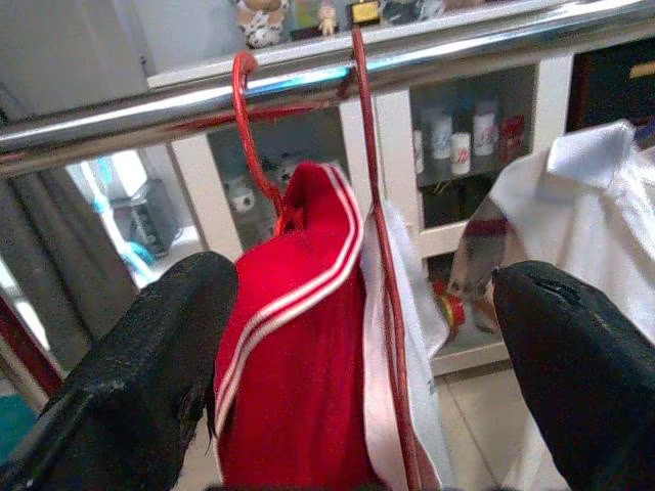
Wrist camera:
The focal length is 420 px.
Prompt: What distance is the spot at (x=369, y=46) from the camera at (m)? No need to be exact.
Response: Approximately 0.18 m.

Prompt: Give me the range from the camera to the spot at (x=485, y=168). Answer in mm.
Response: Looks like 906 mm.

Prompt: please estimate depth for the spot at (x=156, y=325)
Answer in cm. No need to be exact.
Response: 7 cm, roughly.

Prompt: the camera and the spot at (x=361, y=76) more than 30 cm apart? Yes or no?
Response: no

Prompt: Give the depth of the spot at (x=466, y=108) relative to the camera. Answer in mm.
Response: That's 914 mm.

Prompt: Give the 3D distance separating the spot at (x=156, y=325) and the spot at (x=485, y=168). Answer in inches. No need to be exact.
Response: Around 37 in.

